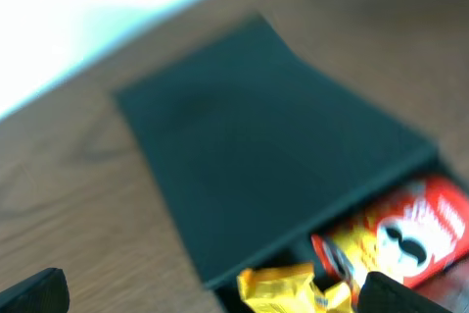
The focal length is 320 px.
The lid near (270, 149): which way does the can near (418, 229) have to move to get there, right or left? Left
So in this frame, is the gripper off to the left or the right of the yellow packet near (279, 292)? Left
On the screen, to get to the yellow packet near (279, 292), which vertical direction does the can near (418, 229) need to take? Down
